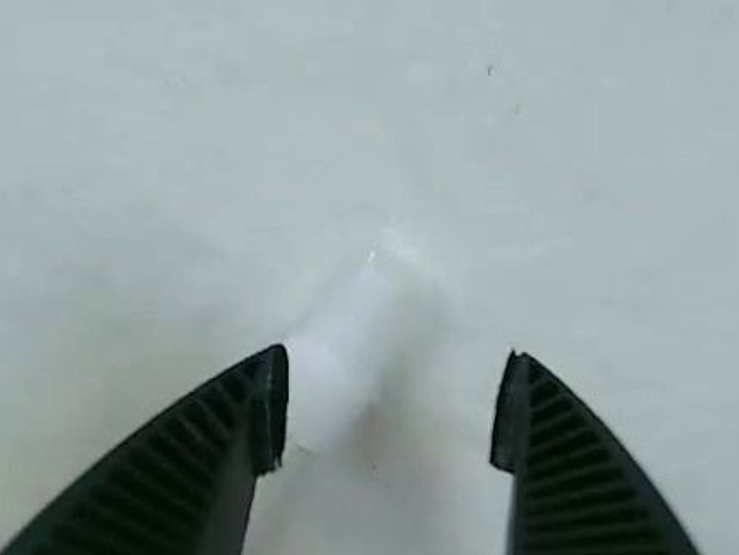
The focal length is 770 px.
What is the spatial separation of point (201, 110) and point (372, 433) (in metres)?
0.092

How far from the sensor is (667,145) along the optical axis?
0.179 m

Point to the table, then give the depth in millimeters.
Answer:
[33, 38], 197 millimeters

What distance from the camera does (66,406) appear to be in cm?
20.6

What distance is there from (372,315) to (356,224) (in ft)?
0.077

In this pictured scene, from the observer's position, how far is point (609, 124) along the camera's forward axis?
7.12 inches

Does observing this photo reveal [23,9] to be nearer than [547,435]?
No

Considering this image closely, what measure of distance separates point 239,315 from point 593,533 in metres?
0.121

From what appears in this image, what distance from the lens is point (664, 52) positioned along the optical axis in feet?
0.581

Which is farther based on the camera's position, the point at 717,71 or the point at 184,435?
the point at 717,71

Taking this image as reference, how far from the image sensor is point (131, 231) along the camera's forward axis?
0.657 feet

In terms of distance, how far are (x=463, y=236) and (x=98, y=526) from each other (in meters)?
0.116

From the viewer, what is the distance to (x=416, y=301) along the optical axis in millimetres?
191

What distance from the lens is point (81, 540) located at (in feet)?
0.298

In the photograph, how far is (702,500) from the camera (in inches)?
7.54

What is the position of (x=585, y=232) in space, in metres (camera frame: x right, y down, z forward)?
(0.051, -0.010, 0.185)

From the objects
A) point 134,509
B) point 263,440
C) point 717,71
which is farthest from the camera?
point 717,71

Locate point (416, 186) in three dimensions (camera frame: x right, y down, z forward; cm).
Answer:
(1.1, -2.2, 18.8)
